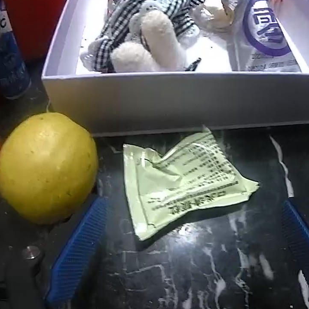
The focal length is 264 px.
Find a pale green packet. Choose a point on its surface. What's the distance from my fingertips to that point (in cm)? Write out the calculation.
Where the fingertips would meet: pixel (189, 194), depth: about 13.1 cm
Pale green packet: pixel (183, 180), depth: about 14.9 cm
Forward = object depth - fingertip depth = 14.9 - 13.1 = 1.8 cm
Right of the fingertips: about -0.3 cm
Down from the fingertips: about -0.4 cm
Distance = sqrt(forward^2 + right^2 + down^2) = sqrt(1.8^2 + (-0.3)^2 + (-0.4)^2) = 1.9 cm
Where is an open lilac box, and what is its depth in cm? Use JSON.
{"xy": [204, 94], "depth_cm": 15.2}
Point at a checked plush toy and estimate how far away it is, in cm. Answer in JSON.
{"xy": [145, 25], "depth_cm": 13.9}
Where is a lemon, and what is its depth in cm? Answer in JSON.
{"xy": [48, 167], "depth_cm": 10.6}
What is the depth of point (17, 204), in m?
0.103
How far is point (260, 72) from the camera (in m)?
0.144
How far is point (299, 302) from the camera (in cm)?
12.6
